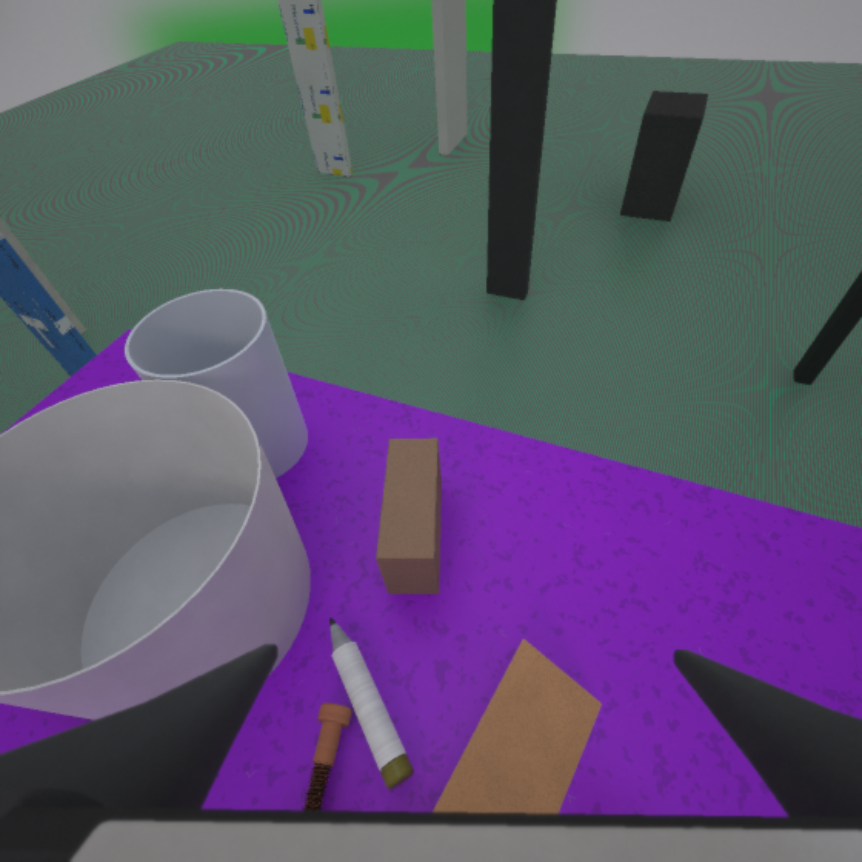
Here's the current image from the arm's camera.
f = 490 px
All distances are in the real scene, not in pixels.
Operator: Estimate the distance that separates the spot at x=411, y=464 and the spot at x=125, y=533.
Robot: 0.22 m
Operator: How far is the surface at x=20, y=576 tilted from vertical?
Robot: 4 deg
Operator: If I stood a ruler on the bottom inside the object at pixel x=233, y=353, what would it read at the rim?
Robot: 0.13 m
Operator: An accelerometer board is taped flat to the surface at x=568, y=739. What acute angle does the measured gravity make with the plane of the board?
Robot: 63 deg
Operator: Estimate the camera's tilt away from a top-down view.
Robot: 40 deg
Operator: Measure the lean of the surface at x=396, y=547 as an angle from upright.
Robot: 90 deg
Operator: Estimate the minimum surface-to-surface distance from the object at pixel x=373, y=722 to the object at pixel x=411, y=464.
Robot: 0.04 m
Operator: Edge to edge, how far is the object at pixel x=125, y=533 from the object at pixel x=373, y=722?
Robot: 0.02 m
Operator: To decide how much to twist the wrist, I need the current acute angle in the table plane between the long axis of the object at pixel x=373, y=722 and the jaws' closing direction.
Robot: 60 deg
